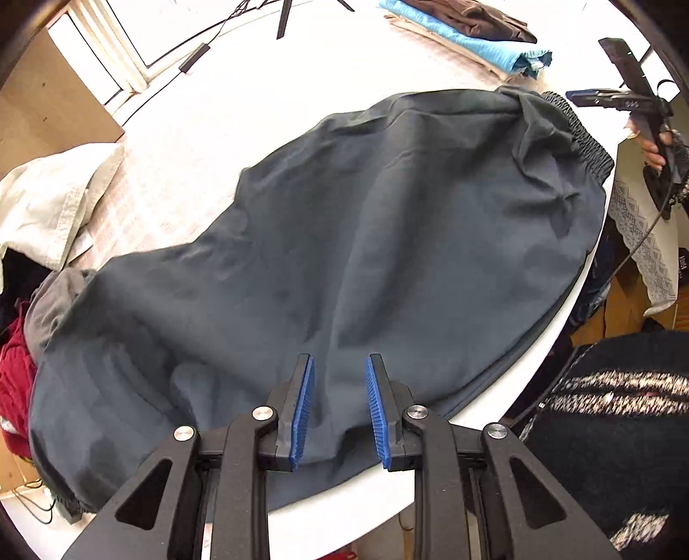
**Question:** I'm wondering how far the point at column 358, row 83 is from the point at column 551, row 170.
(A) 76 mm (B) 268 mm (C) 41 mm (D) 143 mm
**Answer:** (B) 268 mm

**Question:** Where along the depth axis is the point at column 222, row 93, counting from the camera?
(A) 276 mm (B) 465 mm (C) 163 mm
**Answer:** (A) 276 mm

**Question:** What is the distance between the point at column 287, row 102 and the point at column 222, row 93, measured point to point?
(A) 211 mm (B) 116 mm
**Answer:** (B) 116 mm

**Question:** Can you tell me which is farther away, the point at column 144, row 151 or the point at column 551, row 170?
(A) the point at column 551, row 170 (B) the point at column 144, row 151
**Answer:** (B) the point at column 144, row 151

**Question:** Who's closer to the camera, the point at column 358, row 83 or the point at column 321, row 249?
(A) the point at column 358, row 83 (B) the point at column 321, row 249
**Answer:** (B) the point at column 321, row 249

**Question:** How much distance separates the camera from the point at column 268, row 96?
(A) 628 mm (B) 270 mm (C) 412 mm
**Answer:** (B) 270 mm

